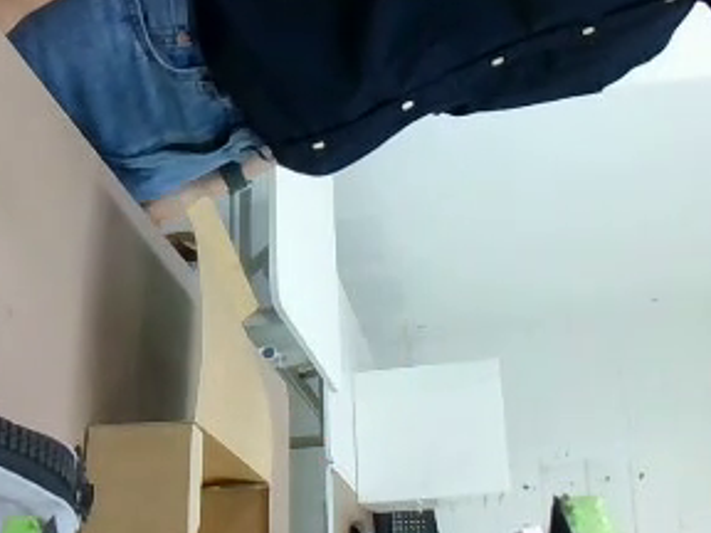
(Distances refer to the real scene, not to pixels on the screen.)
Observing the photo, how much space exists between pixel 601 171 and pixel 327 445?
1244 mm

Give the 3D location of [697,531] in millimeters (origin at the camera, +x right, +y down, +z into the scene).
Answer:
(1400, 1059, 3339)

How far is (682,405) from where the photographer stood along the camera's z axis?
350.6 cm

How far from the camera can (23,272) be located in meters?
0.566

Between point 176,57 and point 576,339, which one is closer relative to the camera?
point 176,57

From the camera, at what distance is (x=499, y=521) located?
3488 millimetres

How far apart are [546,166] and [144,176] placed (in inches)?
78.61

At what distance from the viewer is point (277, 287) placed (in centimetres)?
137.1

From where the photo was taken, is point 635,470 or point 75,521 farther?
point 635,470

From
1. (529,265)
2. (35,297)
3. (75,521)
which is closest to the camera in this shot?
(75,521)

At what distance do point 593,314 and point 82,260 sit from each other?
3263 millimetres

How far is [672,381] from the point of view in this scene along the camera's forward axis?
11.622ft

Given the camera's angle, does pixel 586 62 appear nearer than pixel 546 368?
Yes

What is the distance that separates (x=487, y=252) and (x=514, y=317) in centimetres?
57.9

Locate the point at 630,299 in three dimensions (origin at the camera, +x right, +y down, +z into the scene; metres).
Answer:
(1.131, 0.137, 3.552)

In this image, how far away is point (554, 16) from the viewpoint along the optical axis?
0.739 meters

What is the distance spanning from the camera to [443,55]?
30.32 inches

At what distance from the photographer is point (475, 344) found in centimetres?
374.5

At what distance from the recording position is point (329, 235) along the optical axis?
186.2cm

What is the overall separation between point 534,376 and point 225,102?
9.885 feet

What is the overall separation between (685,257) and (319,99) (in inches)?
108.33

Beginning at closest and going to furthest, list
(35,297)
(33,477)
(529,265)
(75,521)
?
(33,477)
(75,521)
(35,297)
(529,265)

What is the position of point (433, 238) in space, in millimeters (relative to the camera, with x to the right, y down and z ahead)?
(273, -98, 3119)
